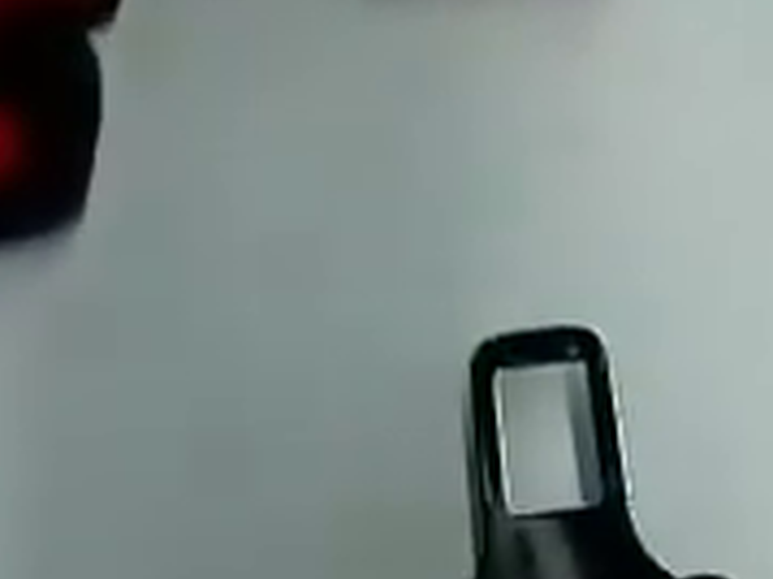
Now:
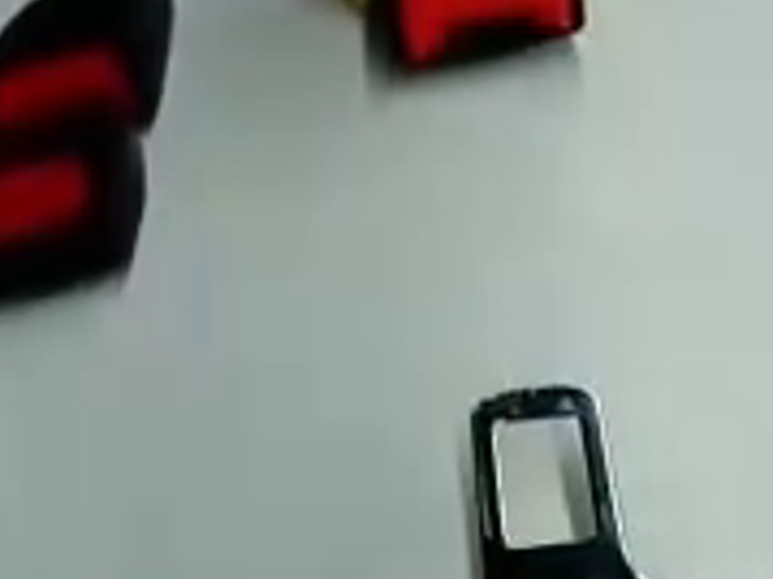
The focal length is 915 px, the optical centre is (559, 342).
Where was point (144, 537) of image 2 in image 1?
[101, 555]
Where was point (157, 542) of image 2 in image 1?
[115, 561]
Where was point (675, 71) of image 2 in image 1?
out of view
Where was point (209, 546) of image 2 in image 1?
[168, 573]
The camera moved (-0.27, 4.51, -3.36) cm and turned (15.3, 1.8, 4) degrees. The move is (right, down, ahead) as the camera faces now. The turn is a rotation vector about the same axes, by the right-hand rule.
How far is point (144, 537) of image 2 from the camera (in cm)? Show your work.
Match in image 1: (101, 555)
Lens distortion: too large to triangulate
Estimated depth ~ 16.7 cm
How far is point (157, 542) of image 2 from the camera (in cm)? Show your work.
Match in image 1: (115, 561)
Lens distortion: too large to triangulate
Estimated depth ~ 16.6 cm
